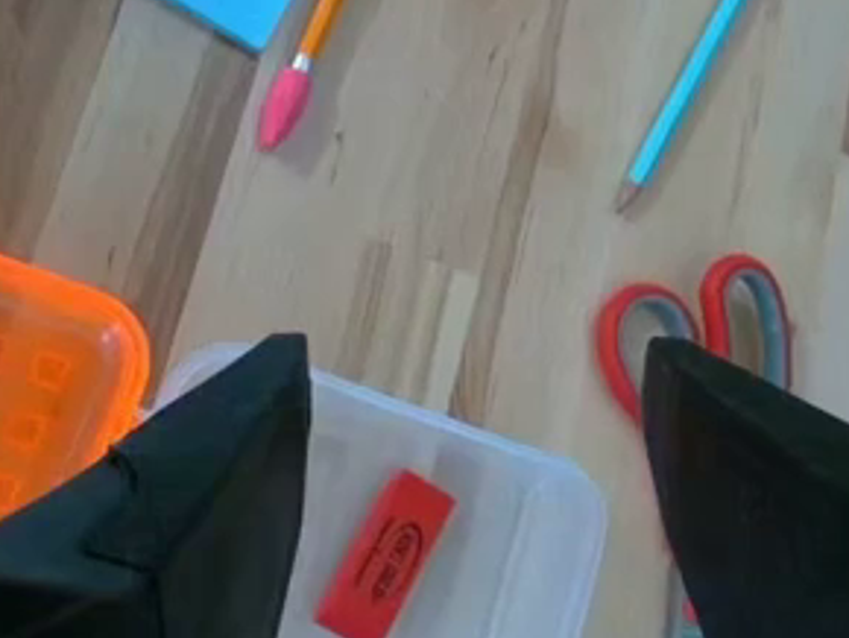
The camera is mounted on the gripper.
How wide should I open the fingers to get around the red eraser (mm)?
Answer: 22 millimeters
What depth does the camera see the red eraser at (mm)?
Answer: 279 millimeters
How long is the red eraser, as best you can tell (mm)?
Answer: 50 millimeters
